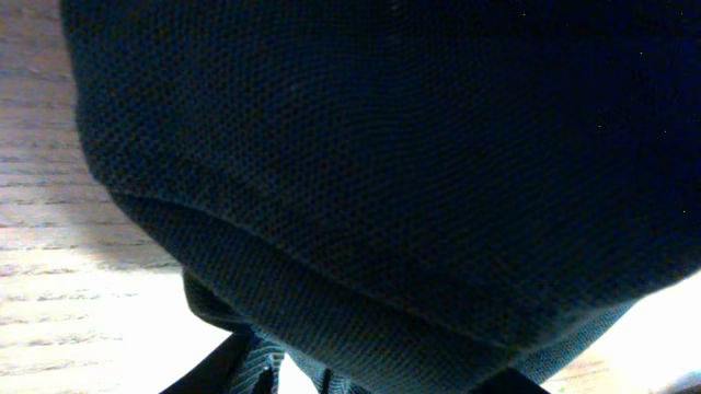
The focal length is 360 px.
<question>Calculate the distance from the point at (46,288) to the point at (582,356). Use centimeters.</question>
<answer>The distance separating the point at (46,288) and the point at (582,356) is roughly 25.3 centimetres.</answer>
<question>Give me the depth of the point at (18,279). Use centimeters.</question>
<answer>The point at (18,279) has a depth from the camera of 7.7 centimetres.</answer>
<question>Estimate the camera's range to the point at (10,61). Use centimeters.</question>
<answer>Relative to the camera, the point at (10,61) sits at a depth of 5.7 centimetres.</answer>
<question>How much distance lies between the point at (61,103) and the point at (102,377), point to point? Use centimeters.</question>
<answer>The distance from the point at (61,103) to the point at (102,377) is 8.0 centimetres.</answer>
